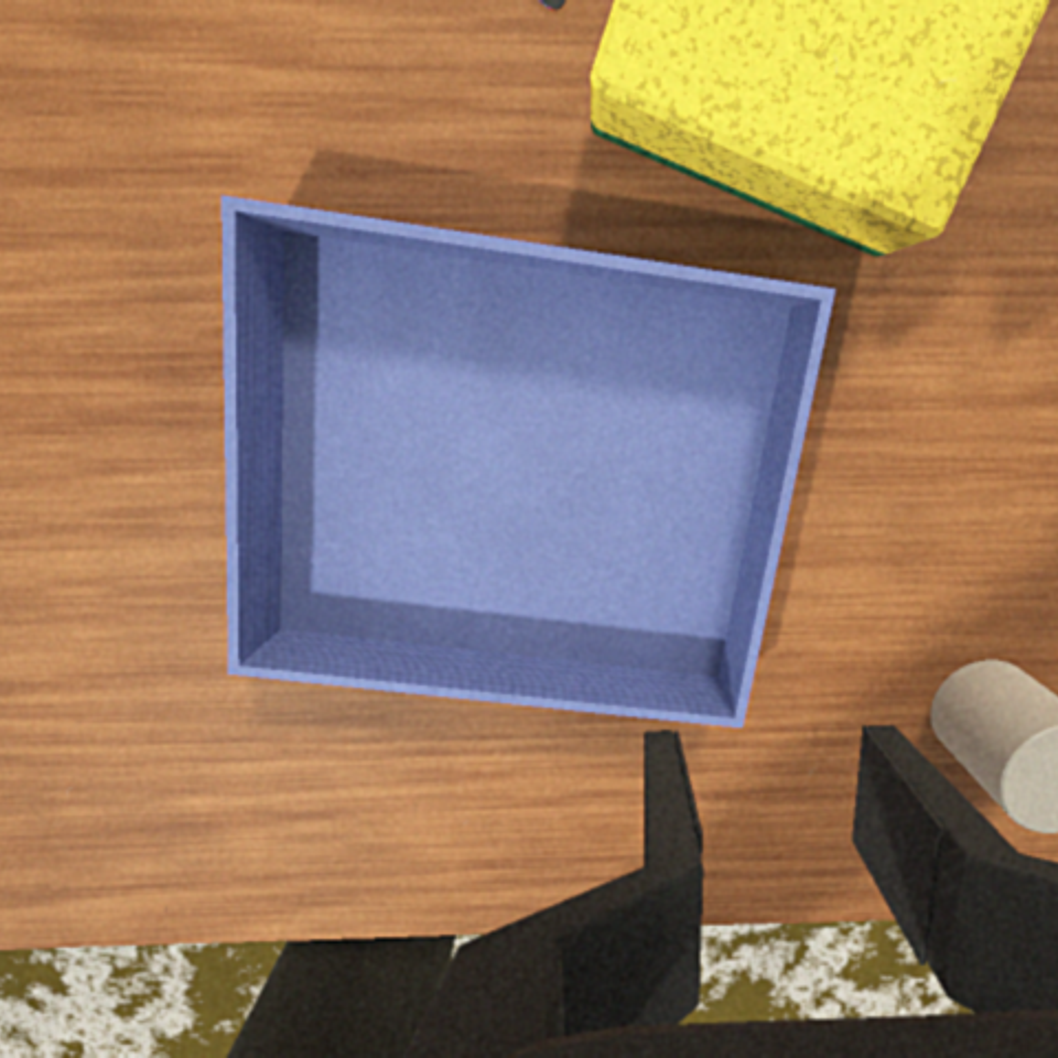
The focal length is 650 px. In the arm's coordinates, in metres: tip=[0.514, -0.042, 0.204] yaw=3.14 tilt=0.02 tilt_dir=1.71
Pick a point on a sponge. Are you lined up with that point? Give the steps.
Sponge: pixel (814, 102)
Spot straight below the gripper: (668, 546)
Offset right in the picture ≈ 0.030 m
Offset up in the picture ≈ 0.120 m
Picture right, in the arm's axes = (cos(yaw), sin(yaw)) = (cos(3.14), sin(3.14)) = (-1.000, 0.002)
Picture up, in the arm's axes = (-sin(yaw), cos(yaw)) = (-0.002, -1.000)
Move = offset right × picture right + offset up × picture up = 0.030 × (-1.000, 0.002) + 0.120 × (-0.002, -1.000) = (-0.030, -0.120) m
Target = tip + move = (0.514, -0.042) + (-0.030, -0.120) = (0.484, -0.162) m
Length of the move = √((-0.030)² + (-0.120)²) = 0.124 m
Lined up (within 0.02 m)? 0.124 ≥ 0.02, so no
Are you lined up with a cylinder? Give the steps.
Cylinder: pixel (1028, 746)
Spot straight below the gripper: (668, 546)
Offset right in the picture ≈ 0.105 m
Offset up in the picture ≈ -0.053 m
Picture right, in the arm's axes = (cos(yaw), sin(yaw)) = (cos(3.14), sin(3.14)) = (-1.000, 0.002)
Picture up, in the arm's axes = (-sin(yaw), cos(yaw)) = (-0.002, -1.000)
Move = offset right × picture right + offset up × picture up = 0.105 × (-1.000, 0.002) + (-0.053) × (-0.002, -1.000) = (-0.105, 0.053) m
Target = tip + move = (0.514, -0.042) + (-0.105, 0.053) = (0.409, 0.011) m
Length of the move = √((-0.105)² + 0.053²) = 0.118 m
Lined up (within 0.02 m)? 0.118 ≥ 0.02, so no
